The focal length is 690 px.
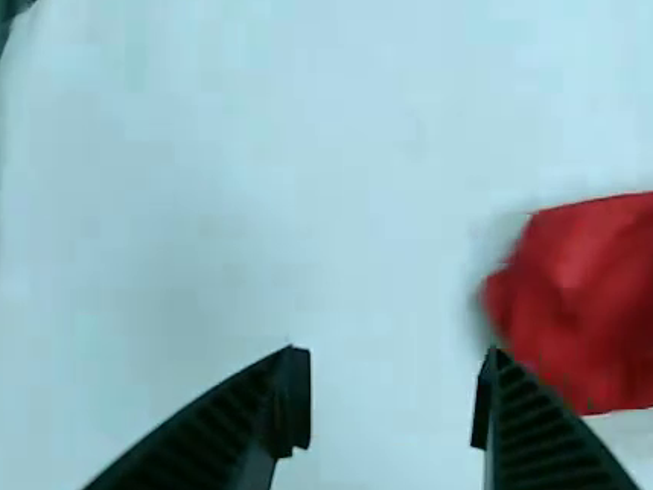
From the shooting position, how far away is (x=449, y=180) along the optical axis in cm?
32.4

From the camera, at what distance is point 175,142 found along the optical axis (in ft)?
1.257

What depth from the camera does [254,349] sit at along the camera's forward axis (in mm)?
347

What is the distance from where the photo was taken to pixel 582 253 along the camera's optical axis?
0.285 m

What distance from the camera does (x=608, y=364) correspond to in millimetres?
282

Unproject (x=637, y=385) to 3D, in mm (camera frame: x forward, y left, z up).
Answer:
(275, -123, -56)

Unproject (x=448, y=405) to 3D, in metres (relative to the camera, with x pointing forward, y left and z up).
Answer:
(0.306, -0.054, -0.071)

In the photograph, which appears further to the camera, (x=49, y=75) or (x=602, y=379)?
(x=49, y=75)

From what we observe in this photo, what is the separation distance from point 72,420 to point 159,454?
0.309 metres

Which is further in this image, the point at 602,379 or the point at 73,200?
the point at 73,200

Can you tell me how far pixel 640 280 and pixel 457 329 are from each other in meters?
0.078

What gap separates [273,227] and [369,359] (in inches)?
3.29

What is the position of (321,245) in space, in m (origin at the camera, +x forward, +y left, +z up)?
(0.341, 0.002, 0.000)

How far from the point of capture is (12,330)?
40.2 cm

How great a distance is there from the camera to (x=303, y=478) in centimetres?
32.5

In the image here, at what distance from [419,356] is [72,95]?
0.259m

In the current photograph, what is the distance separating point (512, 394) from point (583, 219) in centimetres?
19.3

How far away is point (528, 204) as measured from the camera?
12.19 inches

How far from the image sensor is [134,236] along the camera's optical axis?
383mm

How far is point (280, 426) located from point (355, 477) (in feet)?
0.692

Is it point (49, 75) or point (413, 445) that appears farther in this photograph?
point (49, 75)
